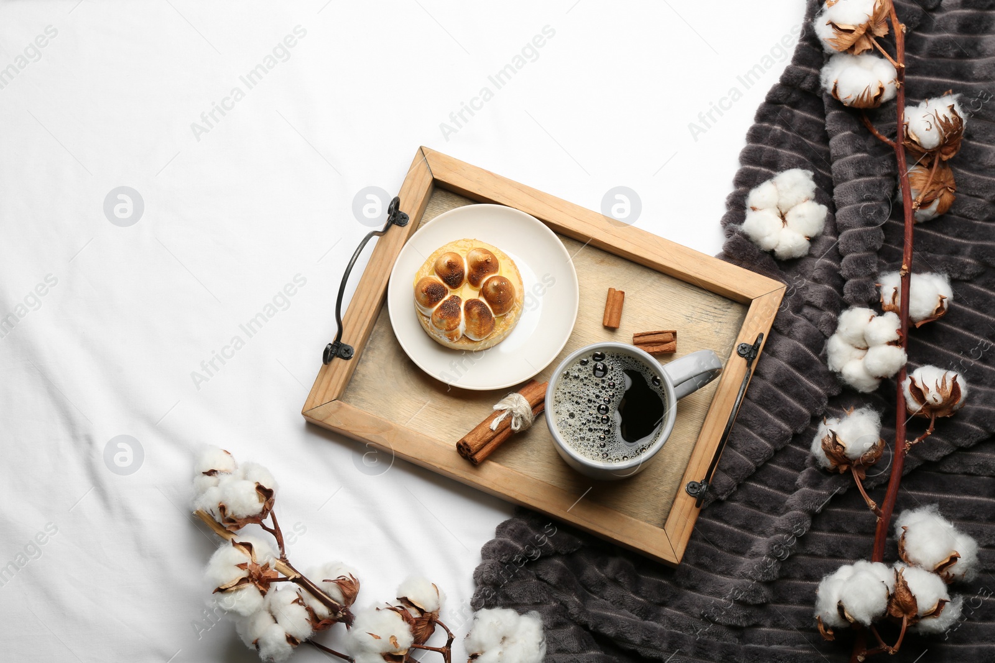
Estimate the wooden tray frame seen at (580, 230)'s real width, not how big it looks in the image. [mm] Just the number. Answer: 225
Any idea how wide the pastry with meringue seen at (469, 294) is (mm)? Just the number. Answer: 81
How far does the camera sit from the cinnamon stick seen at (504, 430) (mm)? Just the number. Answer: 595
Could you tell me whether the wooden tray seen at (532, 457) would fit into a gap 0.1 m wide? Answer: Nope
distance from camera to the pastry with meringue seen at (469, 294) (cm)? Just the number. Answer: 60.9
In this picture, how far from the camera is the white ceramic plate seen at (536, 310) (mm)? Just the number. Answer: 627
